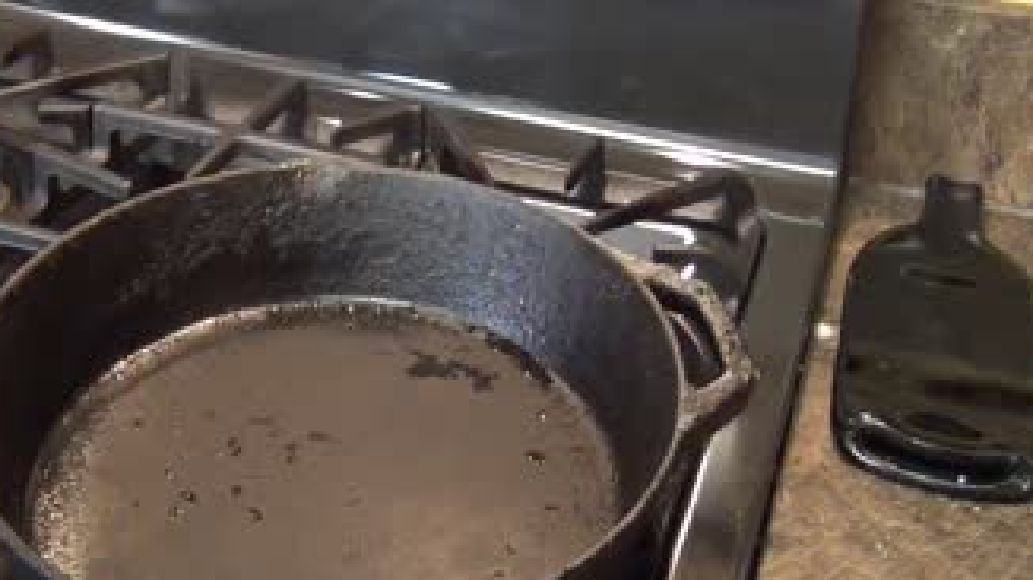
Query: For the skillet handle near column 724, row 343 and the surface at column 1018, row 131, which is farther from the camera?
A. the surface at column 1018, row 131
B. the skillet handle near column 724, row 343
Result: A.
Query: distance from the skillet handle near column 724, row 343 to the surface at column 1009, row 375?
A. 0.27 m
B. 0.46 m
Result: A.
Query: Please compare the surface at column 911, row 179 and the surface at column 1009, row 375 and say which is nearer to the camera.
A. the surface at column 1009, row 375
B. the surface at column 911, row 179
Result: A.
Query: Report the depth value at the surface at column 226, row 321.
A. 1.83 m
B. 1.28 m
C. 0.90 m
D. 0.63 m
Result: B.
